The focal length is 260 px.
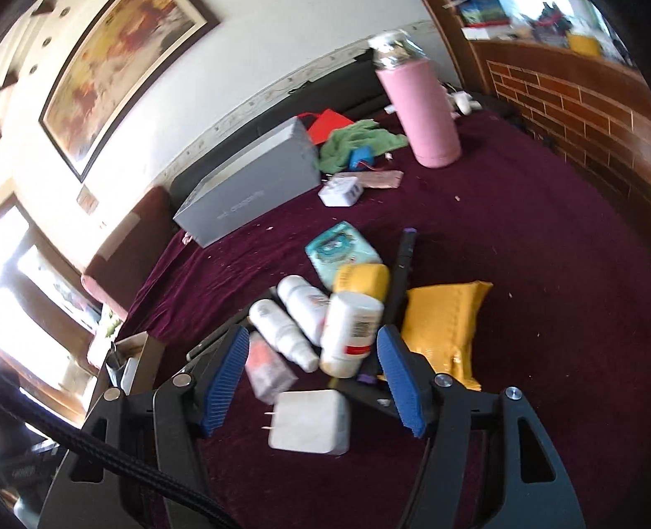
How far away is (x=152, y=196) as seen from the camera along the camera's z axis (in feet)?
4.977

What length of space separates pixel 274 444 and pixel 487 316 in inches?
6.76

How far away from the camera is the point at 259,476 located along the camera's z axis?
0.143m

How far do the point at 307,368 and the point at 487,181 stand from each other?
258 millimetres

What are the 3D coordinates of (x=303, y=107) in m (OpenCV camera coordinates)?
(-0.106, -0.846, 1.193)

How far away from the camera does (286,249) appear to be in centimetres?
33.4

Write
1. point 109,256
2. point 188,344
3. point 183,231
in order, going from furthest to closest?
point 109,256, point 183,231, point 188,344

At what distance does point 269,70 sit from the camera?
1.183 metres

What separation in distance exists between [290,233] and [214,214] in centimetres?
18.0

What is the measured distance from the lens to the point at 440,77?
3.554 feet

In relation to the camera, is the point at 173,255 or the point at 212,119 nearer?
the point at 173,255

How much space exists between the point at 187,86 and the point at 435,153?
169.3 centimetres

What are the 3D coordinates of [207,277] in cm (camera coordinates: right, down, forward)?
(-20.0, 2.2, 40.3)

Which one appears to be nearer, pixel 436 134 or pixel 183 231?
pixel 436 134

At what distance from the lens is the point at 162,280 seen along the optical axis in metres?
0.487

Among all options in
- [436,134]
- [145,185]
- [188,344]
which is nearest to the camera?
[436,134]

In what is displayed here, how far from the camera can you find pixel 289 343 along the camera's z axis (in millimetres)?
195

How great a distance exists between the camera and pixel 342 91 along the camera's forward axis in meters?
1.127

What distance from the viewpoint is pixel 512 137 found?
0.240 meters

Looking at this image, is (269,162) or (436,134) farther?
(269,162)

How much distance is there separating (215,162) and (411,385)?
1.619 meters

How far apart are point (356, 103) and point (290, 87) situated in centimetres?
45.5

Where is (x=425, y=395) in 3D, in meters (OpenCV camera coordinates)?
(0.033, 0.042, 0.071)
